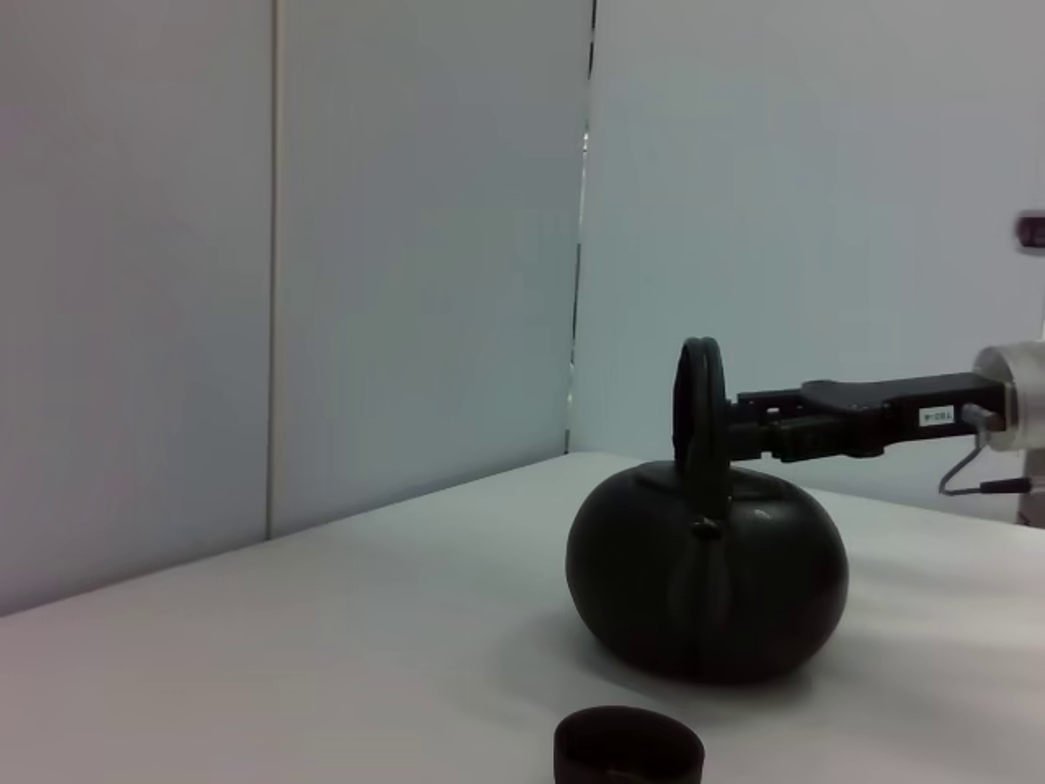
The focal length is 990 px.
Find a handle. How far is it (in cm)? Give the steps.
Position in the image: (702, 409)
Edges: (698, 340), (703, 516)
Span in pixels = √((703 - 698)² + (516 - 340)²) = 176 px
Physical span ≈ 8.1 cm
Depth = focal length × physical span / span in pixels = 990 × 8.1 / 176 = 45.6 cm
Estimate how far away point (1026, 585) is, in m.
0.633
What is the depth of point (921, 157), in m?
0.806
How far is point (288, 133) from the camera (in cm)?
61.8
